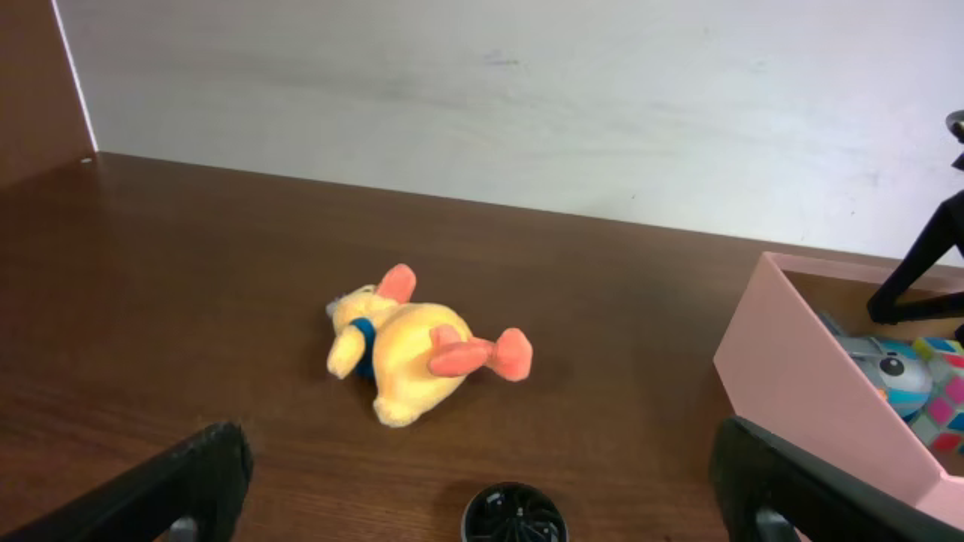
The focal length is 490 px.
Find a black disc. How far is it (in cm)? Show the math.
Position in the image: (514, 514)
Opposite edges: (464, 511), (558, 511)
Size in the image = 558 − 464 = 94 px
Actual size ≈ 4.7 cm
Depth = focal length × actual size ÷ size in the image = 490 × 4.7 ÷ 94 = 24.5 cm
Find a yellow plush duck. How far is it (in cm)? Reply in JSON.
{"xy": [407, 344], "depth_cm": 29.9}
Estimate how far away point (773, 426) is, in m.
0.303
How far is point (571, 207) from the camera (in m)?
0.628
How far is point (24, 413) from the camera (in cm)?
29.2
